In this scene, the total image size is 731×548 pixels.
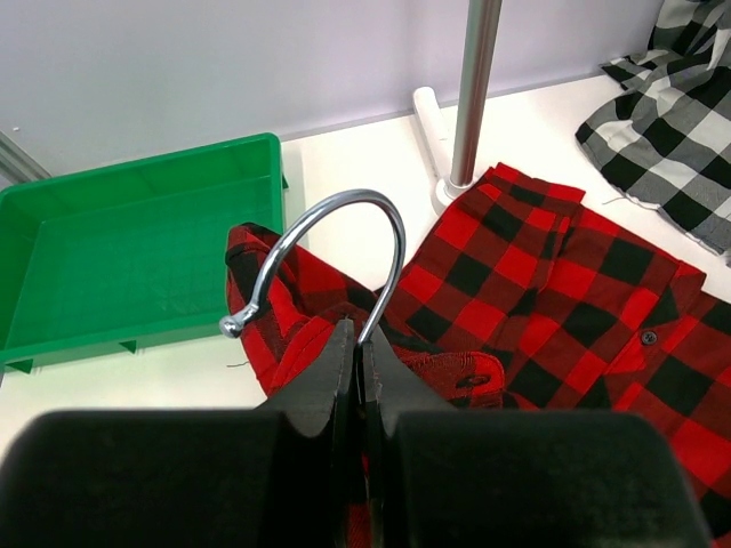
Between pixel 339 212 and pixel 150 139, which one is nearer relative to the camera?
pixel 339 212

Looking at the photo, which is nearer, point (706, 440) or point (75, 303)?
point (706, 440)

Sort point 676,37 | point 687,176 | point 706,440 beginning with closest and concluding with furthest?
1. point 706,440
2. point 687,176
3. point 676,37

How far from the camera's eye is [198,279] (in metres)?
0.531

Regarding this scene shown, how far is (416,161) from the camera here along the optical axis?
579mm

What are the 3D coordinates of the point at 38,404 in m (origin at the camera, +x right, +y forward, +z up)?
(-0.359, 0.480, -0.138)

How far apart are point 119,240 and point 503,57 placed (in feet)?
1.839

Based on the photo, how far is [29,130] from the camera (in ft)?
1.907

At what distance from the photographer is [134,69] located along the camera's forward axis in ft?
1.740

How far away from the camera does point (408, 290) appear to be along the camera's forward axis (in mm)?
474

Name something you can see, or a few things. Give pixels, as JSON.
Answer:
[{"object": "thin grey wire hanger", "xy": [398, 226]}]

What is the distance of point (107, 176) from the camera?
558 mm

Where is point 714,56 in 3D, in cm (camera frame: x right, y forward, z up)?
(37.1, 47.1, 23.7)

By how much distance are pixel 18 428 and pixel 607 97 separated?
2.648 ft

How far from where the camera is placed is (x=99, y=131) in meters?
0.599

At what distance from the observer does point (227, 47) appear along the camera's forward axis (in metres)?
0.524

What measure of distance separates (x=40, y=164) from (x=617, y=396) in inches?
30.77

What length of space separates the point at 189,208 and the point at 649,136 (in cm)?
57.9
